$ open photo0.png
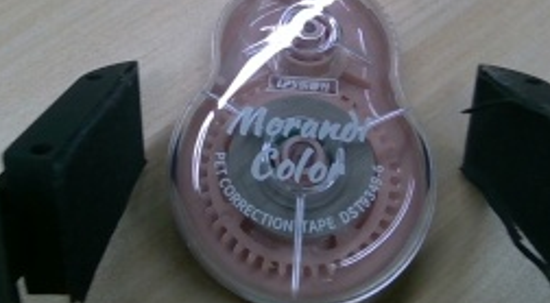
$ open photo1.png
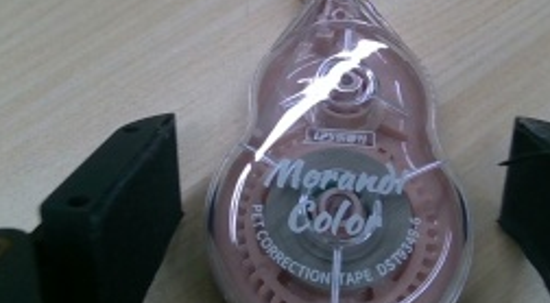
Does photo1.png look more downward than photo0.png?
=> No
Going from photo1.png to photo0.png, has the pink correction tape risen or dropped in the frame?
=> Risen
